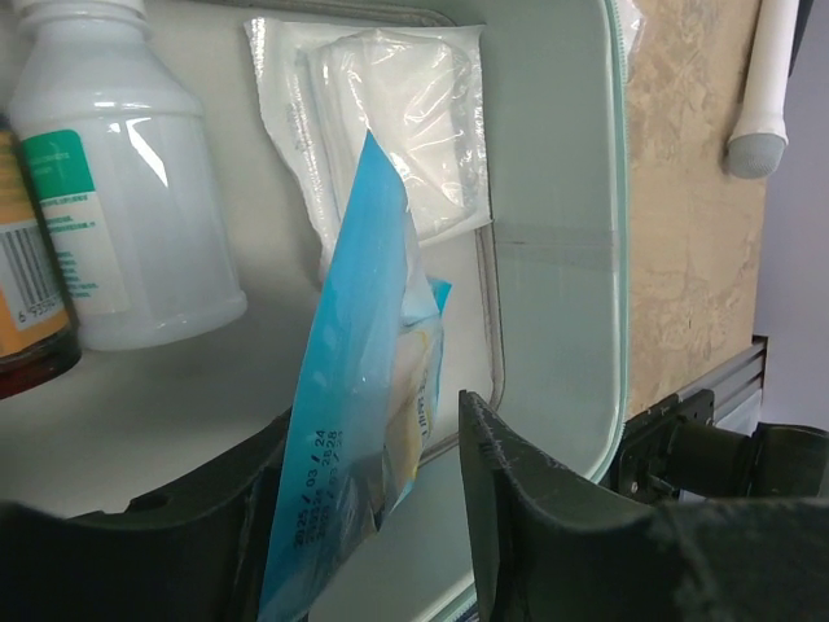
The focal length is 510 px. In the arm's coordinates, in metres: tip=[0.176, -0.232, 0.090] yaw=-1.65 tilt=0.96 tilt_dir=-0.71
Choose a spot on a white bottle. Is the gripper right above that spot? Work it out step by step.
White bottle: at (108, 126)
Going straight down, the gripper lands at: (282, 358)
Offset right in the picture ≈ -0.065 m
Offset up in the picture ≈ 0.071 m
Picture right, in the arm's axes = (cos(yaw), sin(yaw)) = (cos(-1.65), sin(-1.65)) = (-0.079, -0.997)
Picture up, in the arm's axes = (-sin(yaw), cos(yaw)) = (0.997, -0.079)
Move = offset right × picture right + offset up × picture up = -0.065 × (-0.079, -0.997) + 0.071 × (0.997, -0.079) = (0.076, 0.059) m
Goal = tip + move = (0.176, -0.232) + (0.076, 0.059) = (0.252, -0.173) m
Distance to move = √(0.076² + 0.059²) = 0.096 m
Lined up (within 0.02 m)? 0.096 ≥ 0.02, so no
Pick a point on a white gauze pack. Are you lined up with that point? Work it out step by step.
White gauze pack: at (332, 83)
Going straight down, the gripper lands at: (282, 358)
Offset right in the picture ≈ 0.013 m
Offset up in the picture ≈ 0.104 m
Picture right, in the arm's axes = (cos(yaw), sin(yaw)) = (cos(-1.65), sin(-1.65)) = (-0.079, -0.997)
Picture up, in the arm's axes = (-sin(yaw), cos(yaw)) = (0.997, -0.079)
Move = offset right × picture right + offset up × picture up = 0.013 × (-0.079, -0.997) + 0.104 × (0.997, -0.079) = (0.103, -0.021) m
Goal = tip + move = (0.176, -0.232) + (0.103, -0.021) = (0.279, -0.253) m
Distance to move = √(0.103² + (-0.021)²) = 0.105 m
Lined up (within 0.02 m)? 0.105 ≥ 0.02, so no
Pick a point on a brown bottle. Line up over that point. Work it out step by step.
Brown bottle: at (39, 342)
Going straight down, the gripper lands at: (282, 358)
Offset right in the picture ≈ -0.081 m
Offset up in the picture ≈ 0.021 m
Picture right, in the arm's axes = (cos(yaw), sin(yaw)) = (cos(-1.65), sin(-1.65)) = (-0.079, -0.997)
Picture up, in the arm's axes = (-sin(yaw), cos(yaw)) = (0.997, -0.079)
Move = offset right × picture right + offset up × picture up = -0.081 × (-0.079, -0.997) + 0.021 × (0.997, -0.079) = (0.027, 0.079) m
Goal = tip + move = (0.176, -0.232) + (0.027, 0.079) = (0.203, -0.153) m
Distance to move = √(0.027² + 0.079²) = 0.083 m
Lined up before moving (within 0.02 m)? 0.083 ≥ 0.02, so no
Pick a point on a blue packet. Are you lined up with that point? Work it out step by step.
Blue packet: at (369, 376)
Going straight down, the gripper lands at: (282, 358)
Offset right in the picture ≈ -0.035 m (measured in the arm's xy plane; from this camera angle, the point appears right of the landing spot)
Offset up in the picture ≈ 0.018 m (measured in the arm's xy plane; from this camera angle, the point appears below the landing spot)
Picture right, in the arm's axes = (cos(yaw), sin(yaw)) = (cos(-1.65), sin(-1.65)) = (-0.079, -0.997)
Picture up, in the arm's axes = (-sin(yaw), cos(yaw)) = (0.997, -0.079)
Move = offset right × picture right + offset up × picture up = -0.035 × (-0.079, -0.997) + 0.018 × (0.997, -0.079) = (0.021, 0.033) m
Goal = tip + move = (0.176, -0.232) + (0.021, 0.033) = (0.197, -0.199) m
Distance to move = √(0.021² + 0.033²) = 0.039 m
Lined up (within 0.02 m)? 0.039 ≥ 0.02, so no
